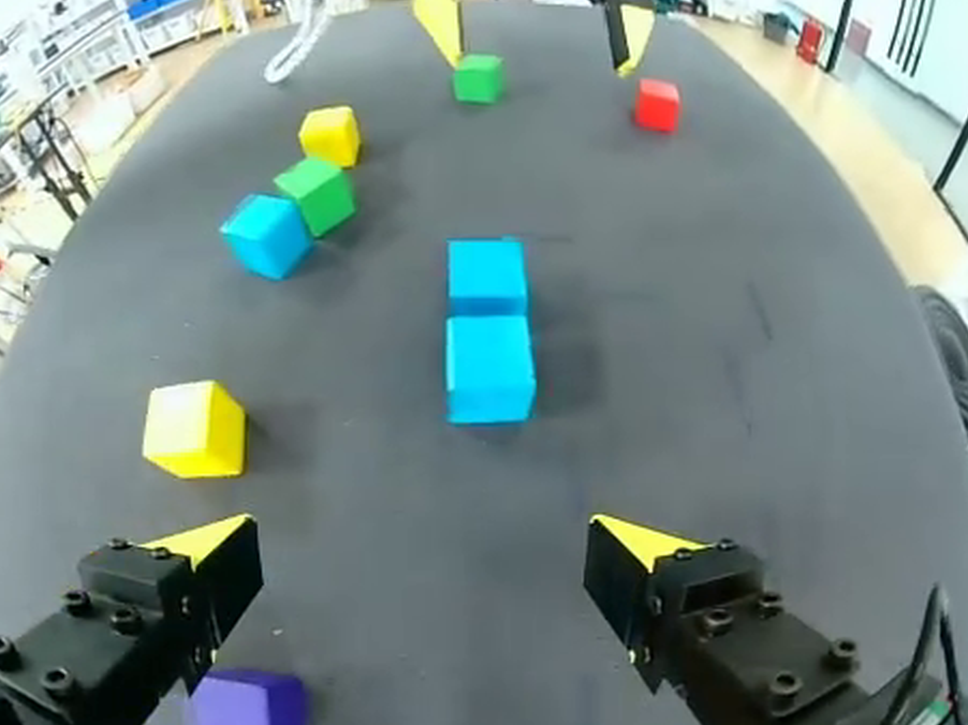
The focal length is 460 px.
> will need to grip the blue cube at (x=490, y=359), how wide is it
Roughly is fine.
0.03 m
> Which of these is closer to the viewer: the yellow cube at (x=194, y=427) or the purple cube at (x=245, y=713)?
The purple cube
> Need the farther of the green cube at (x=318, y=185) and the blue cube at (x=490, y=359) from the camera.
The green cube
